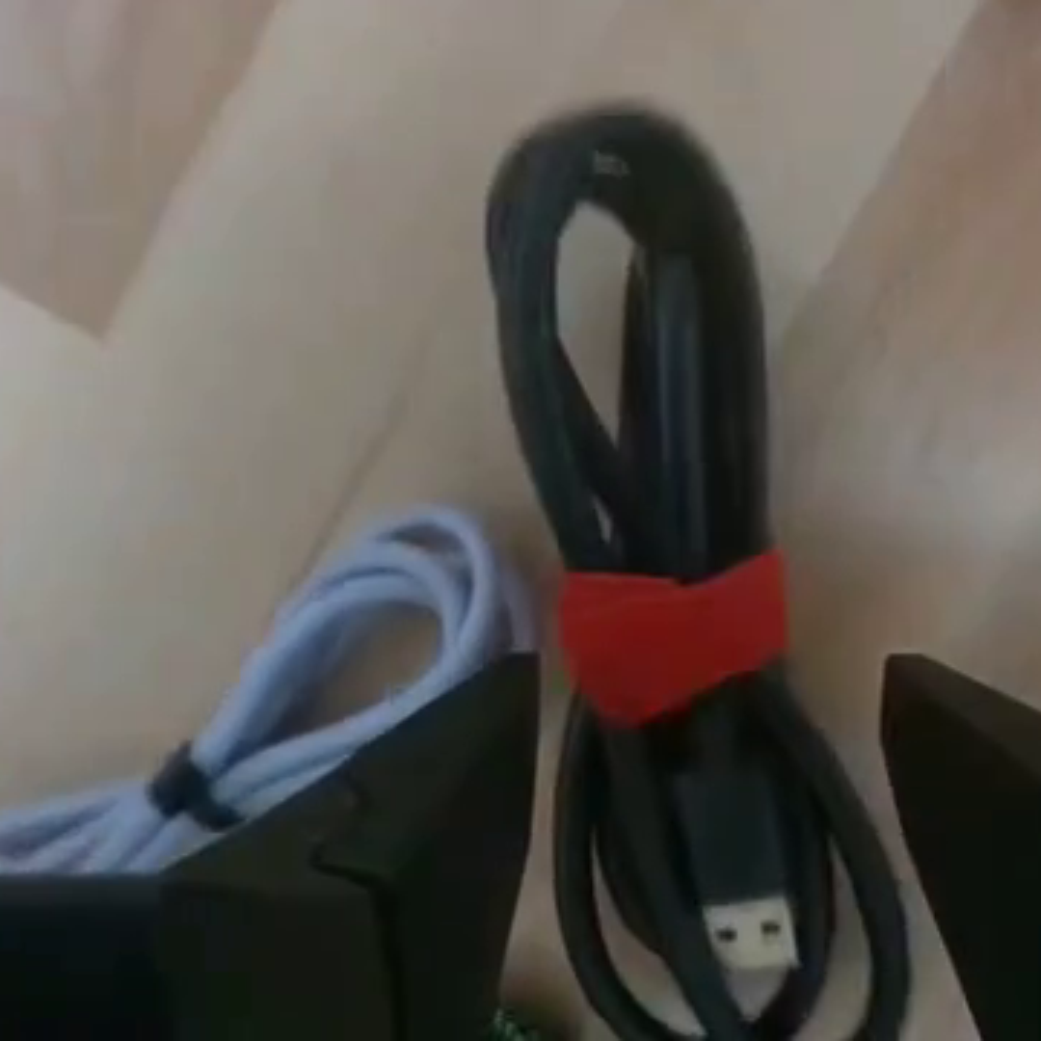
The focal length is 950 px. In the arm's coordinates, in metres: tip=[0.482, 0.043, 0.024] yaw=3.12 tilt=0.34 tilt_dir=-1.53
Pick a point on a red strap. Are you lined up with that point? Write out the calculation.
Red strap: at (675, 637)
Where the gripper would land: (711, 676)
Offset right in the image ~ -0.005 m
Offset up in the image ~ 0.005 m
Image right, in the arm's axes = (cos(yaw), sin(yaw)) = (cos(3.12), sin(3.12)) = (-1.000, 0.022)
Image up, in the arm's axes = (-sin(yaw), cos(yaw)) = (-0.022, -1.000)
Move = offset right * image right + offset up * image up = -0.005 * (-1.000, 0.022) + 0.005 * (-0.022, -1.000) = (0.005, -0.005) m
New position = tip + move = (0.482, 0.043) + (0.005, -0.005) = (0.487, 0.038) m
Distance to move = sqrt(0.005**2 + (-0.005)**2) = 0.007 m
Lined up (within 0.02 m)? 0.007 < 0.02, so yes
